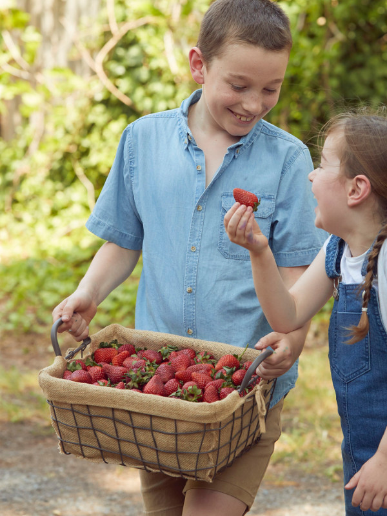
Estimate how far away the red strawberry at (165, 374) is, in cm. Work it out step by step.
Opposite edges: (160, 364), (174, 377)
Actual span ≈ 2.9 cm
Apparent span = √((174 − 160)² + (377 − 364)²) = 19 px
Focal length ≈ 1760 px
Distance from the camera = focal length × actual span ÷ apparent span = 1760 × 2.9 ÷ 19 = 268.6 cm
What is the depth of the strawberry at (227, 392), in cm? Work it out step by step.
Opposite edges: (220, 399), (234, 388)
Actual span ≈ 2.7 cm
Apparent span = √((234 − 220)² + (399 − 388)²) = 18 px
Distance from the camera = focal length × actual span ÷ apparent span = 1760 × 2.7 ÷ 18 = 264.0 cm
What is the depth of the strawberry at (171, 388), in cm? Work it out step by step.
Opposite edges: (164, 391), (179, 381)
Actual span ≈ 2.6 cm
Apparent span = √((179 − 164)² + (391 − 381)²) = 18 px
Distance from the camera = focal length × actual span ÷ apparent span = 1760 × 2.6 ÷ 18 = 254.2 cm
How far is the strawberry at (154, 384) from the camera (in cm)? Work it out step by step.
Opposite edges: (142, 390), (164, 390)
Actual span ≈ 3.3 cm
Apparent span = 164 − 142 = 22 px
Distance from the camera = focal length × actual span ÷ apparent span = 1760 × 3.3 ÷ 22 = 264.0 cm
